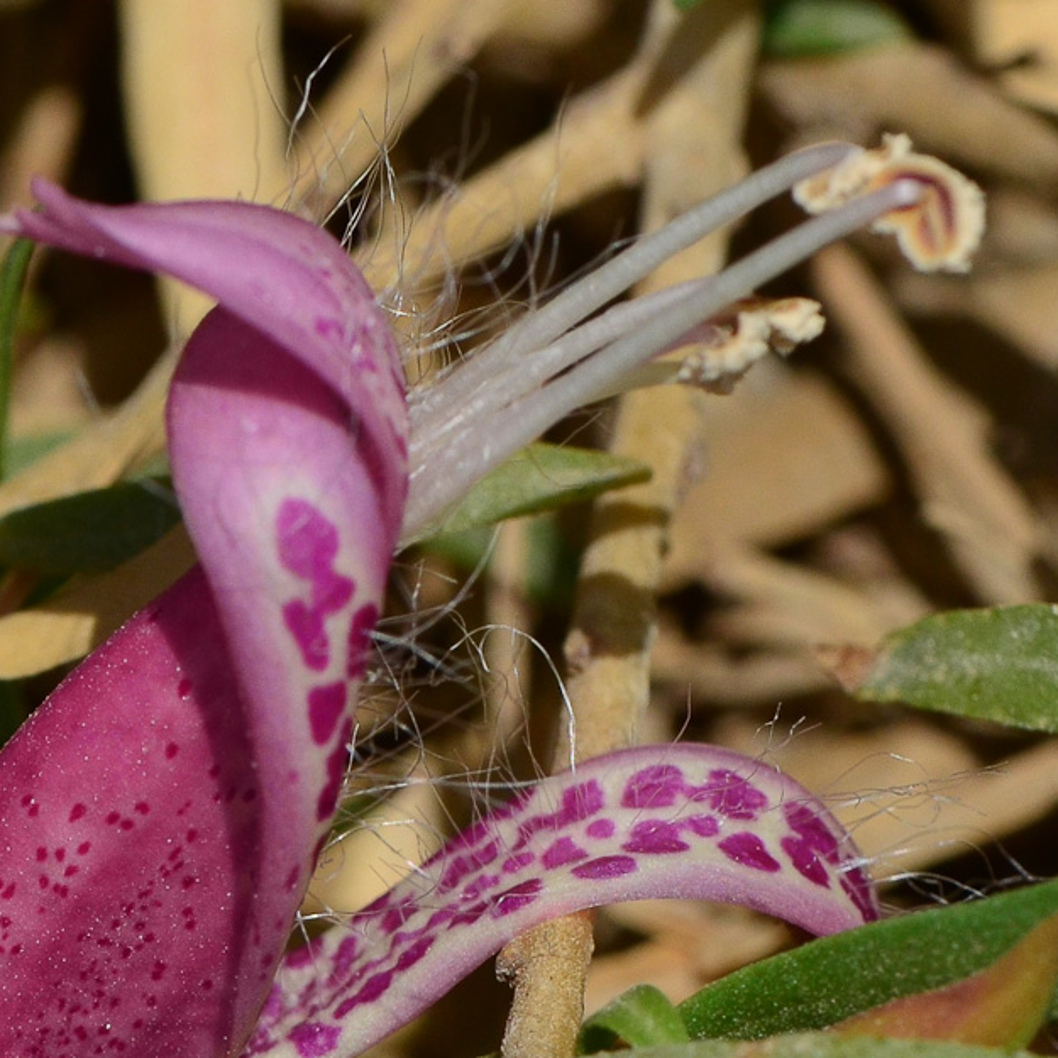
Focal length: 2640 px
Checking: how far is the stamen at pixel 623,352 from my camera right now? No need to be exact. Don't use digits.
five centimetres

